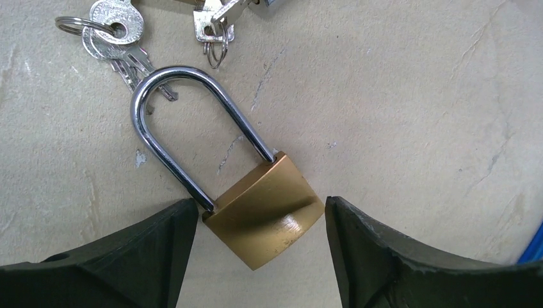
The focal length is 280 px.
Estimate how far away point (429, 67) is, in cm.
17.7
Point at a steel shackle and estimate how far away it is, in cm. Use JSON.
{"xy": [170, 73], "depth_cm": 12.5}
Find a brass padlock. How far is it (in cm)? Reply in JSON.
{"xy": [262, 214], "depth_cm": 15.0}
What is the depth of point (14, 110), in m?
0.116
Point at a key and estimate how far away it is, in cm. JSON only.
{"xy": [116, 13], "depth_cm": 11.2}
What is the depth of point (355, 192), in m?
0.184
